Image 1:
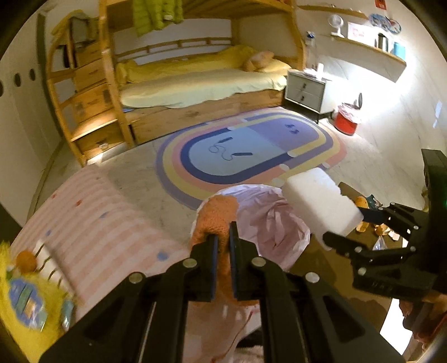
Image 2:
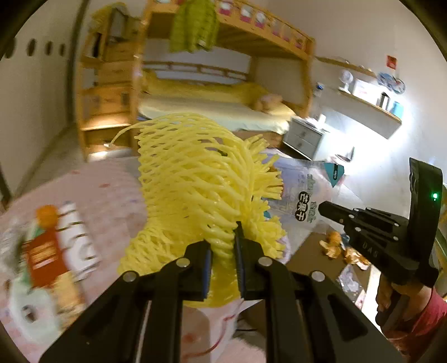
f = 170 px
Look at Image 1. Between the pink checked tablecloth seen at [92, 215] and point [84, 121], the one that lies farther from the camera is point [84, 121].
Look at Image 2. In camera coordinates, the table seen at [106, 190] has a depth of 0.297 meters.
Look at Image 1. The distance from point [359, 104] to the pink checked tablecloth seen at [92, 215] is 1.923 meters.
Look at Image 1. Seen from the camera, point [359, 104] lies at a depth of 1.081 meters.
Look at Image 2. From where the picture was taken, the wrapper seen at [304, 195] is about 0.200 meters away.
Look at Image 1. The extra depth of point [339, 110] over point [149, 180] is 0.320 meters.
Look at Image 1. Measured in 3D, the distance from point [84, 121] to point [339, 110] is 2.281 meters.
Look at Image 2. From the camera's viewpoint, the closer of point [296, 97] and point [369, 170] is point [369, 170].
